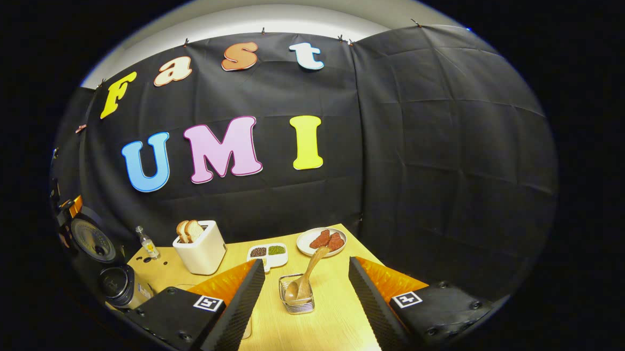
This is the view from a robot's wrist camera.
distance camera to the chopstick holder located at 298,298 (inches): 11
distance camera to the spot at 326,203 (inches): 38
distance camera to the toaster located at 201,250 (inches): 17
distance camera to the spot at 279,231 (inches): 34
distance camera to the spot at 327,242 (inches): 24
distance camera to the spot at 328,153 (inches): 37
